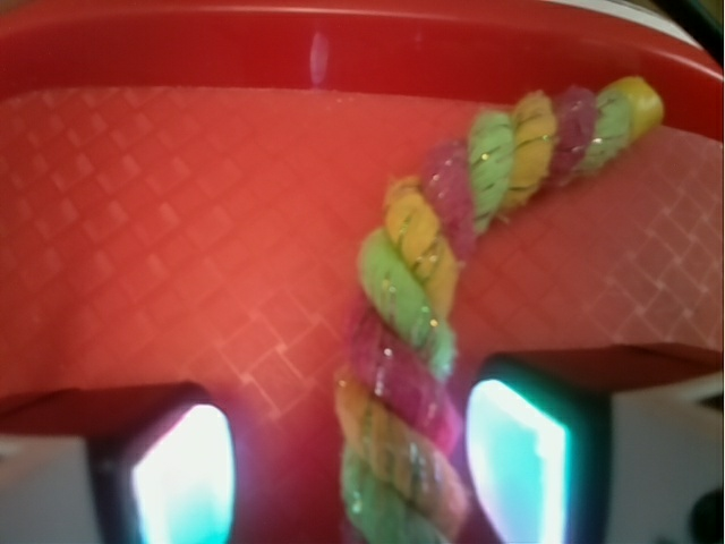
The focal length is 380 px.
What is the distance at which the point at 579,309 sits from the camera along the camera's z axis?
6.9cm

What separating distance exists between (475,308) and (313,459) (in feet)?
0.13

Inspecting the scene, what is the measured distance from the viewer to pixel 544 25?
0.07 m

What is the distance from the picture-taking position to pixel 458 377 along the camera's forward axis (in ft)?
0.21

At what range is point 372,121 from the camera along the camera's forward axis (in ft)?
0.26

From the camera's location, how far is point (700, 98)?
7.7cm

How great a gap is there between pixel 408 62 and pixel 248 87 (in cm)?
3.5

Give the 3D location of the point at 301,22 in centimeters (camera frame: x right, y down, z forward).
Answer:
(-0.8, -5.0, 7.1)

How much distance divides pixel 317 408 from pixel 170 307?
0.104 feet

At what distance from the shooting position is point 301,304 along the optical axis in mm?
68

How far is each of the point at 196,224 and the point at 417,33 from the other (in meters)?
0.06

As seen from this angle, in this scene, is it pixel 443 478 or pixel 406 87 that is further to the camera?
pixel 406 87

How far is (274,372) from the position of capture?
6.5 cm

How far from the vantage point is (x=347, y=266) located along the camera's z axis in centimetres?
7.0

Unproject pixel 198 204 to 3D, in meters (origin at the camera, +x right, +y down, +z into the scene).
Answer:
(-0.028, -0.014, 0.072)

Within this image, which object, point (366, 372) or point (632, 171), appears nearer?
point (366, 372)

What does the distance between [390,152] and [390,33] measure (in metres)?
0.02

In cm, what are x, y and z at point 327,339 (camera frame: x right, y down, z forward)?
(-0.3, 1.1, 6.6)

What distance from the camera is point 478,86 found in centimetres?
7.9

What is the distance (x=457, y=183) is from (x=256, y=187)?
0.04 m

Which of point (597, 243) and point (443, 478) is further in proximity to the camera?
point (597, 243)
